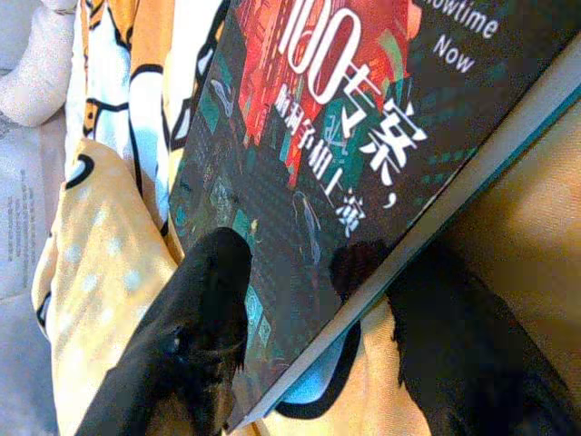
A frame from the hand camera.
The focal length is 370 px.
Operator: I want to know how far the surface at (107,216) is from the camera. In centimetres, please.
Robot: 25.9 centimetres
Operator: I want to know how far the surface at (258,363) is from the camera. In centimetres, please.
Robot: 13.4 centimetres
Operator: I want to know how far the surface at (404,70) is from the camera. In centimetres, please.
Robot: 7.2 centimetres
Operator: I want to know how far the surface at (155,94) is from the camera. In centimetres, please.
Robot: 27.1 centimetres
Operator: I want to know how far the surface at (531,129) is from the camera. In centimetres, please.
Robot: 6.0 centimetres
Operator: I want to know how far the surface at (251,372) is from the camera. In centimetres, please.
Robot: 13.9 centimetres
